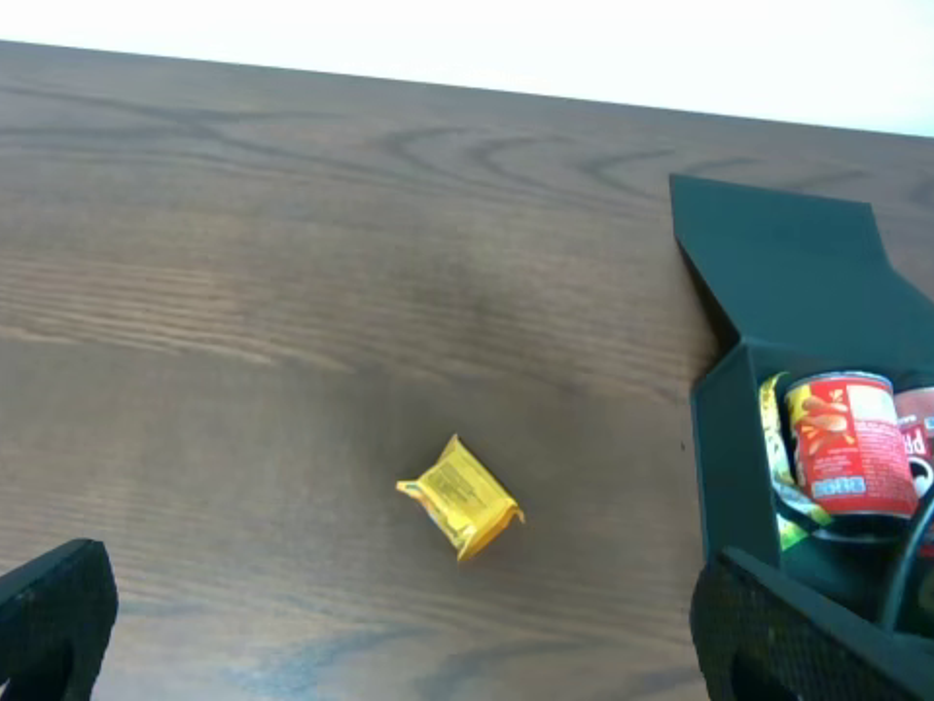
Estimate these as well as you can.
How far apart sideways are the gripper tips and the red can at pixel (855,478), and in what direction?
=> 29.5 cm right
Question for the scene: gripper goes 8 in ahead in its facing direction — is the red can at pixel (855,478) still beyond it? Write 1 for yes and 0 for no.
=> 1
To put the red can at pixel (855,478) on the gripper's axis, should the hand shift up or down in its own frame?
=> down
